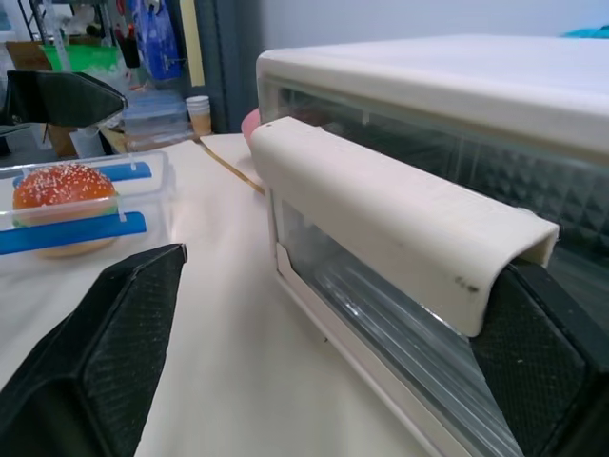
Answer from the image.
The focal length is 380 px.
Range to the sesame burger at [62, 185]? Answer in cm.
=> 34.8 cm
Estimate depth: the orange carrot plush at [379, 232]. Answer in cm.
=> orange carrot plush not found
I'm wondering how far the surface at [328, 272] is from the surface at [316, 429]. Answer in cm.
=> 10.6 cm
